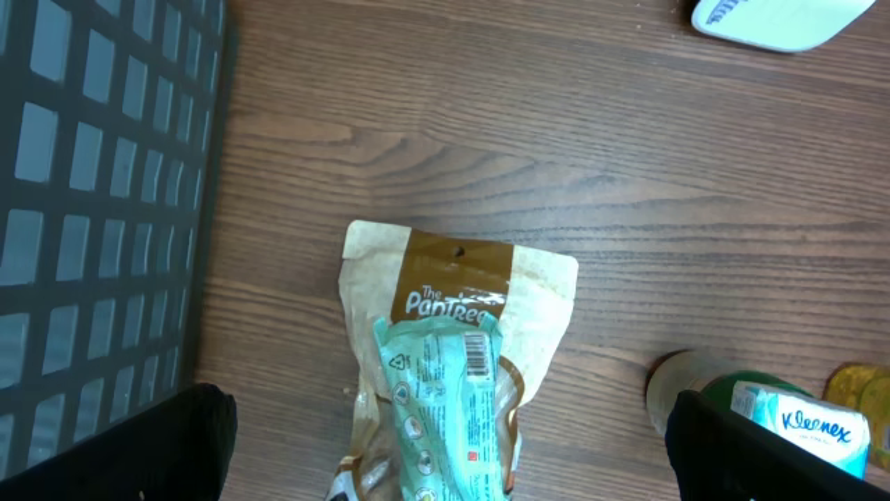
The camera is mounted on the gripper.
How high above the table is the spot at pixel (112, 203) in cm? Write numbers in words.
Twelve centimetres
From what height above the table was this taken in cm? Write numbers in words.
Thirty-two centimetres
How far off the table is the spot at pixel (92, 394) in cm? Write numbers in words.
Twelve centimetres
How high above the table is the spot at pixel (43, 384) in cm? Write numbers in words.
Fifteen centimetres
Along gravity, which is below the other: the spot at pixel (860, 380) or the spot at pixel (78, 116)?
The spot at pixel (860, 380)
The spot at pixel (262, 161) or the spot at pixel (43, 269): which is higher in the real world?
The spot at pixel (43, 269)
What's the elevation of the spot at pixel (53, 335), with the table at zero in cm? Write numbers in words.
Fifteen centimetres
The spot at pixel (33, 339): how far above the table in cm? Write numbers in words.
Sixteen centimetres
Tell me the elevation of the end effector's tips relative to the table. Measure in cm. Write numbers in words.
Twenty-two centimetres
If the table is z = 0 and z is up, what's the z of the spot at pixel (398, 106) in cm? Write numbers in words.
Zero centimetres
